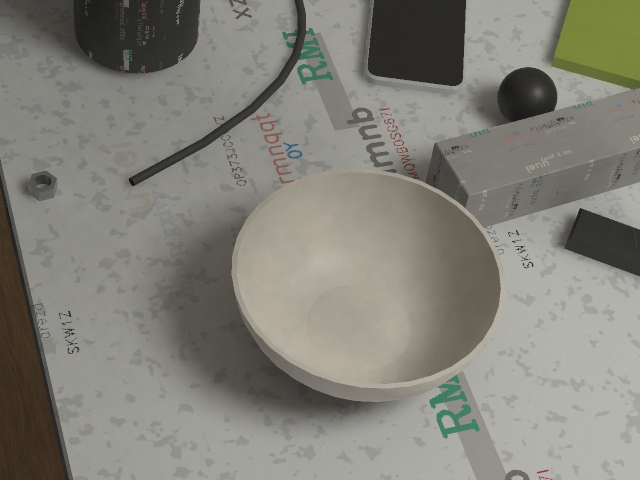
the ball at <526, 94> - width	3.8 centimeters
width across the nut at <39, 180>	1.8 centimeters
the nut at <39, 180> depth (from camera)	94.8 centimeters
